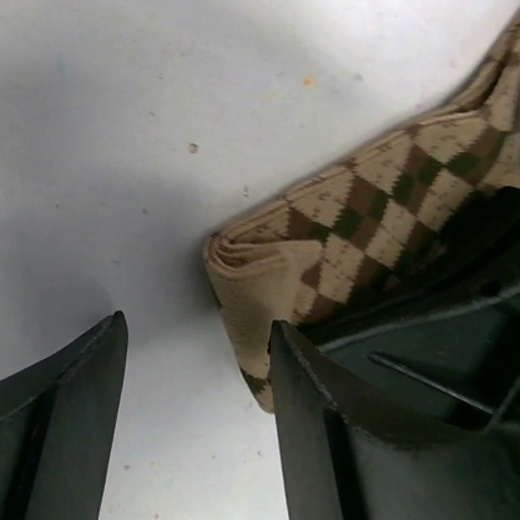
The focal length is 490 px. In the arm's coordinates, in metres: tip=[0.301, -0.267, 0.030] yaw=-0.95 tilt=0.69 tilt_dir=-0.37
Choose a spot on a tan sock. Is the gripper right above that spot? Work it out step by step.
Tan sock: at (347, 232)
Spot straight below the gripper: (168, 301)
Error right in the picture ≈ 0.067 m
Error up in the picture ≈ 0.013 m
Picture right, in the arm's axes = (cos(yaw), sin(yaw)) = (cos(-0.95), sin(-0.95)) = (0.582, -0.813)
Picture up, in the arm's axes = (-sin(yaw), cos(yaw)) = (0.813, 0.582)
Move = error right × picture right + error up × picture up = 0.067 × (0.582, -0.813) + 0.013 × (0.813, 0.582) = (0.050, -0.047) m
Target = tip + move = (0.301, -0.267) + (0.050, -0.047) = (0.351, -0.314) m
Distance to move = √(0.050² + (-0.047)²) = 0.069 m
Lined up (within 0.02 m)? 0.069 ≥ 0.02, so no
